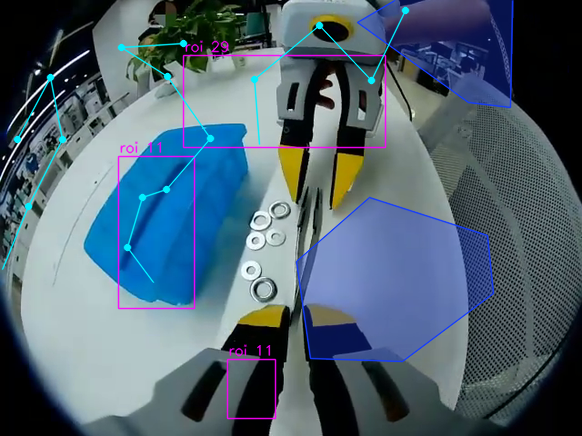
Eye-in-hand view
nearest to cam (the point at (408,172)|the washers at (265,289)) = washers at (265,289)
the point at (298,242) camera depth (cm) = 15.2
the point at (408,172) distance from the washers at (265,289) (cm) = 20.3
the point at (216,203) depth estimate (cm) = 14.6
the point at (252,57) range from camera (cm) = 75.2
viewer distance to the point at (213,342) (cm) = 10.7
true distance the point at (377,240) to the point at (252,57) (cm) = 112.3
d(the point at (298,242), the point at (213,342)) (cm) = 10.3
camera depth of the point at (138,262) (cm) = 13.7
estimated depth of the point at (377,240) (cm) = 15.1
